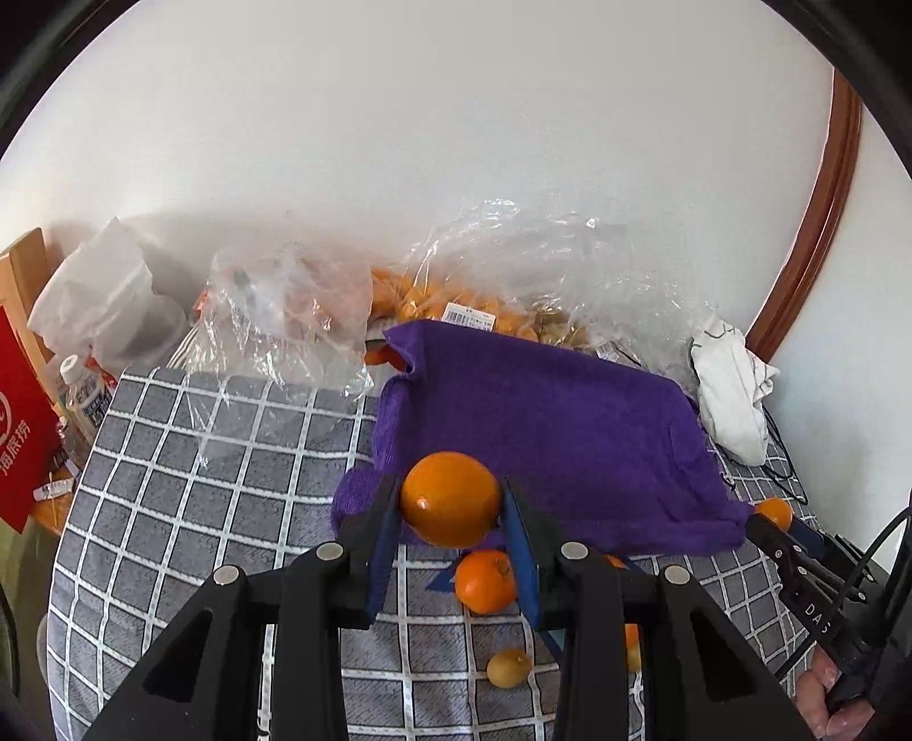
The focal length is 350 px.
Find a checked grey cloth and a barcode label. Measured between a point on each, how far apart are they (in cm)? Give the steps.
Checked grey cloth: pixel (228, 485), depth ≈ 21.8 cm
Barcode label: pixel (469, 317), depth ≈ 38.4 cm
Gap in the image plane ≈ 24.2 cm
Depth gap = 38.4 - 21.8 = 16.6 cm
Total distance = sqrt(gap in the image plane^2 + depth gap^2) = sqrt(24.2^2 + 16.6^2) = 29.3 cm
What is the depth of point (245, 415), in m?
0.26
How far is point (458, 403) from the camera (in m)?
0.32
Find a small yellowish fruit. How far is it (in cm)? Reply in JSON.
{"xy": [509, 668], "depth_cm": 15.6}
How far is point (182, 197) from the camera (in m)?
0.32
